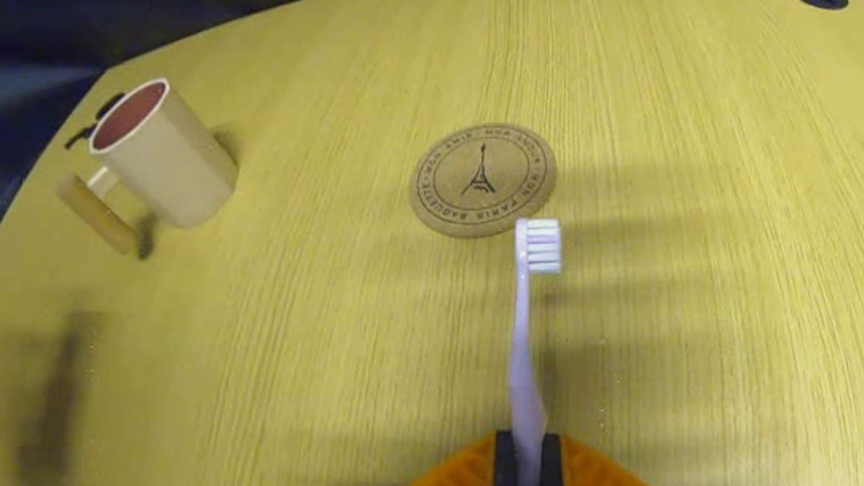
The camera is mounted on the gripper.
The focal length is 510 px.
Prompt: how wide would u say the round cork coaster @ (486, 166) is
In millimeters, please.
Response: About 89 millimeters, judging by the image.

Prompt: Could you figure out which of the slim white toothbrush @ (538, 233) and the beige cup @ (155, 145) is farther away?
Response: the beige cup

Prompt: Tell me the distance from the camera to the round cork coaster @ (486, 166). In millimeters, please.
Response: Looks like 315 millimeters.

